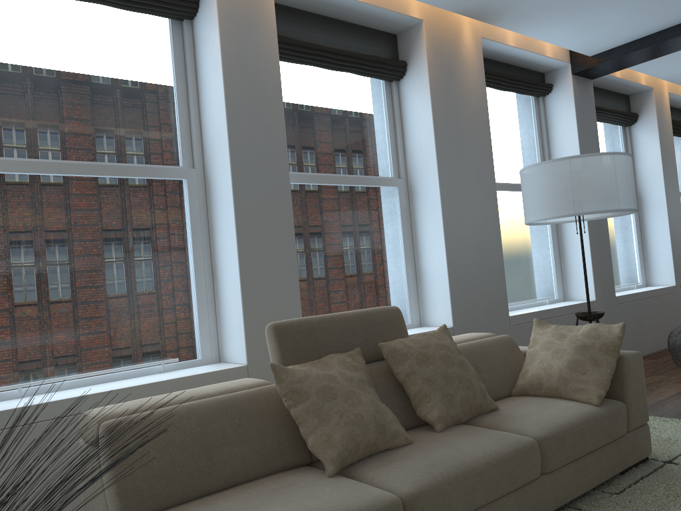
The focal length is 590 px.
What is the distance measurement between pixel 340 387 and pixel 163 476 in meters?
0.75

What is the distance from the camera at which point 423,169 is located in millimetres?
4541

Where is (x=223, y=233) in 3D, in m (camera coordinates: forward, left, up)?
(3.43, 0.68, 0.13)

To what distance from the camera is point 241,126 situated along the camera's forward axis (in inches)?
134

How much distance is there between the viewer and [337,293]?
4155 millimetres

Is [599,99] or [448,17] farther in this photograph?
[599,99]

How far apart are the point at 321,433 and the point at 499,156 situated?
3986mm

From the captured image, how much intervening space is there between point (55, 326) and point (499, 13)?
3.74 metres

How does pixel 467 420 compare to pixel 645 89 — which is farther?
pixel 645 89

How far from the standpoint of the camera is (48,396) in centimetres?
281

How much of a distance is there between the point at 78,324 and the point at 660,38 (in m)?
5.14

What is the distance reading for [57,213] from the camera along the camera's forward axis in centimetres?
305

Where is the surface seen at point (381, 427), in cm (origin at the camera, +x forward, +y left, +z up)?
(237, -16, -69)

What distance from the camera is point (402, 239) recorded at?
460 centimetres

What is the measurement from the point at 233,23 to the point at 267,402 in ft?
7.30

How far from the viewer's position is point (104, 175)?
10.5 feet

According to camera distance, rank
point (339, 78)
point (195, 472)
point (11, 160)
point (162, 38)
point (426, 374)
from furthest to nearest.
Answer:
point (339, 78) > point (162, 38) > point (11, 160) > point (426, 374) > point (195, 472)

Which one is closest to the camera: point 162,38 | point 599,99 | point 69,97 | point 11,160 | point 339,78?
point 11,160

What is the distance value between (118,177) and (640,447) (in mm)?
3099

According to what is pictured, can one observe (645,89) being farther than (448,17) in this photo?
Yes

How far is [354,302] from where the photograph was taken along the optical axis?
425 cm

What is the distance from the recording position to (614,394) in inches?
119

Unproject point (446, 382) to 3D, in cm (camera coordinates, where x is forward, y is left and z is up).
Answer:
(273, -49, -59)
